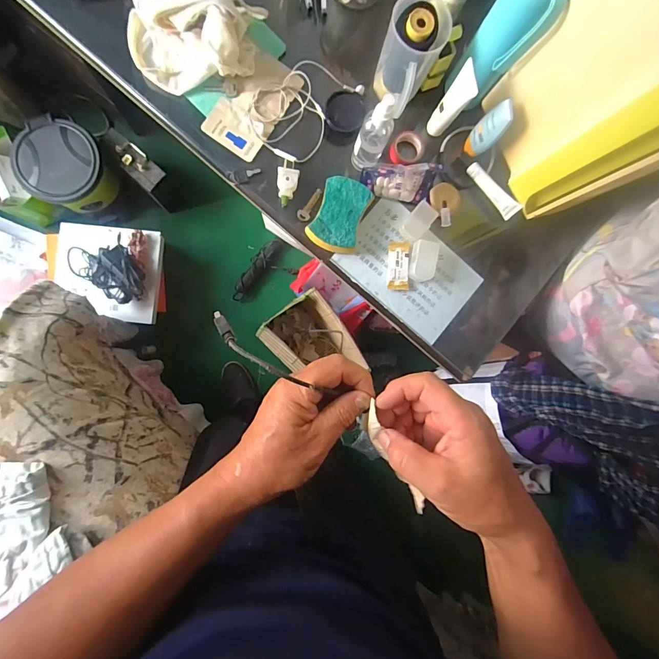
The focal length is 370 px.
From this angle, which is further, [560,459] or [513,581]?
[560,459]

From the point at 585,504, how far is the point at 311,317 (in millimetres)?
1346

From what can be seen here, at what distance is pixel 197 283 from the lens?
1306 millimetres

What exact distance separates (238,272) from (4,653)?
3.807 feet

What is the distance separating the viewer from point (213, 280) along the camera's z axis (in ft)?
4.296

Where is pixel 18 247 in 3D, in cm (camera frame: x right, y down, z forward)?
(-105.6, -28.0, 124.5)

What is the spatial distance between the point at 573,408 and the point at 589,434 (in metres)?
0.072

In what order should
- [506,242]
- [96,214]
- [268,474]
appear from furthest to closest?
[96,214]
[506,242]
[268,474]

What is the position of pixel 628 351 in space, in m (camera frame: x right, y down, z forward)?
(0.394, 0.029, 0.482)

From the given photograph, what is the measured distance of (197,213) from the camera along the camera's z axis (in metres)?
1.286

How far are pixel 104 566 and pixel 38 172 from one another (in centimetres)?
115.6

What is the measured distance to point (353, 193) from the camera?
1.746ft

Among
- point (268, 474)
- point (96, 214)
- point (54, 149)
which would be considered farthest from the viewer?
point (96, 214)

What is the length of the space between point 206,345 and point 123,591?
109.0 cm

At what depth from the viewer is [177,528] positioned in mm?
265

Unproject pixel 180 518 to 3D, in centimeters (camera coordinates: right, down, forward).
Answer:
(-10.9, 13.8, 26.7)

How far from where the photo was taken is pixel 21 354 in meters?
0.691

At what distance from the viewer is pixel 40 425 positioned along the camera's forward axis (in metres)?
0.638

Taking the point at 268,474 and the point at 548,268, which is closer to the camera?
the point at 268,474

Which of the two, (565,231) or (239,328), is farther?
(239,328)

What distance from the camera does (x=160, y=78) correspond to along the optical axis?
523mm

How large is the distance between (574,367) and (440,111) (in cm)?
52.0

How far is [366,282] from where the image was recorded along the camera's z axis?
57.2 centimetres
